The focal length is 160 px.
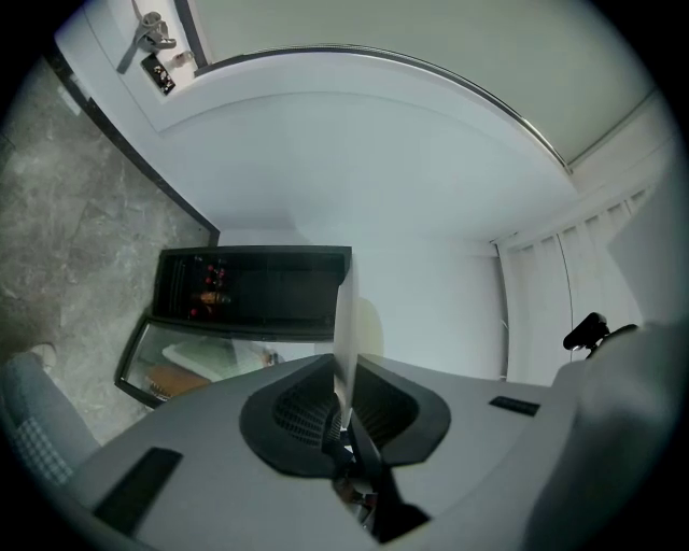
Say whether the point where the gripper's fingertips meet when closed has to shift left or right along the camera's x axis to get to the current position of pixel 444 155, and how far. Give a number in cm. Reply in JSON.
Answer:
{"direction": "right", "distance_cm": 39.7}

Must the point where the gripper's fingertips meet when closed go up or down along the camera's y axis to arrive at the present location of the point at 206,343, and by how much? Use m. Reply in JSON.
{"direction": "down", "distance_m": 0.297}

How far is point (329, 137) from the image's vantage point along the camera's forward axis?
1.537 ft

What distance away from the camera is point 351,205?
0.843 metres

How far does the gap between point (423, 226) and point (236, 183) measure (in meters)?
1.143

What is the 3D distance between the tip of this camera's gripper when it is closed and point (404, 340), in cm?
109.4

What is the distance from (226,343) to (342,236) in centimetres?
96.6

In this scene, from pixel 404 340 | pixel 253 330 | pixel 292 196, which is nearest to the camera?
pixel 253 330

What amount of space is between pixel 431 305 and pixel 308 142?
1227 mm

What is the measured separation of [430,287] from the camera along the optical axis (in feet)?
3.764

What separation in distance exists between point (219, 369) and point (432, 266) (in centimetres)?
142.3

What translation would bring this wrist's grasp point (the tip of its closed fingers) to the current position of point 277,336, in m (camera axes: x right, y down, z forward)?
(-0.242, 0.160, 0.403)

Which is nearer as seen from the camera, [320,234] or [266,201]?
[266,201]

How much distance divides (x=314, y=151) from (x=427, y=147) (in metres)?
0.437

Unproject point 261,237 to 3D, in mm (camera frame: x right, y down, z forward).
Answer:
(-562, -247, 995)

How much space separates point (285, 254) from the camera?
0.651 metres

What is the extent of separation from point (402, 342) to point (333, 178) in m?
1.076

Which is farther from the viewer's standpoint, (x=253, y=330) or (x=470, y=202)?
(x=470, y=202)

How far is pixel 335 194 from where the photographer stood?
760 mm

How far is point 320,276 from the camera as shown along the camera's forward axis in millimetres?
902

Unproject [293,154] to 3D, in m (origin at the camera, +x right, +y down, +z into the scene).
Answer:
(-0.200, -0.460, 0.522)

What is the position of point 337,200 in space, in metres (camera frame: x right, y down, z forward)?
(-0.042, -0.387, 0.807)

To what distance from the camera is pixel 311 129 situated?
1.423 ft

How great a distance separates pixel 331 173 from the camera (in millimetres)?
633

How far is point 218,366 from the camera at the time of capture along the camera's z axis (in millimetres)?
484

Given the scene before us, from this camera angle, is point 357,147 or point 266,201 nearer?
point 357,147

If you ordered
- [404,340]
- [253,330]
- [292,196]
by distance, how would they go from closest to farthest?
[253,330], [292,196], [404,340]
